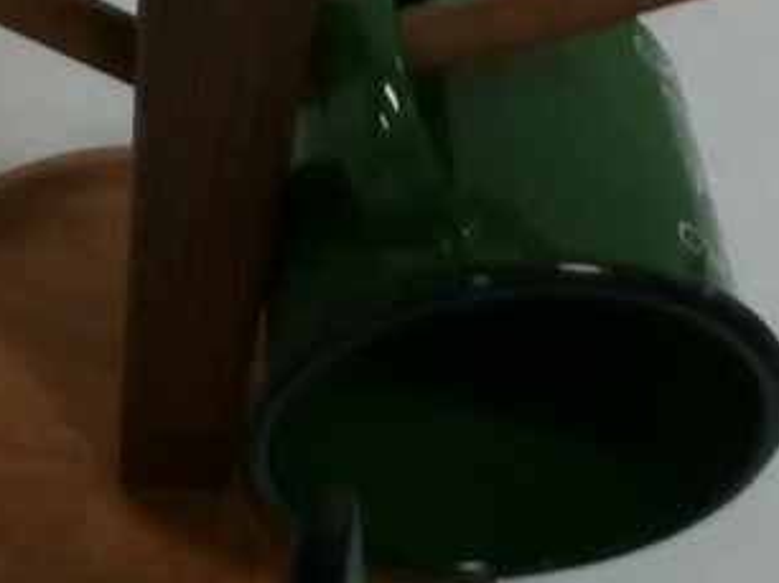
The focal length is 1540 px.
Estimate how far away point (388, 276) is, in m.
0.222
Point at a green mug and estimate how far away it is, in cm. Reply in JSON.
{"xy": [520, 355], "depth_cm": 30.0}
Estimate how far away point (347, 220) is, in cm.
23.1
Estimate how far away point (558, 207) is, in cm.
22.6
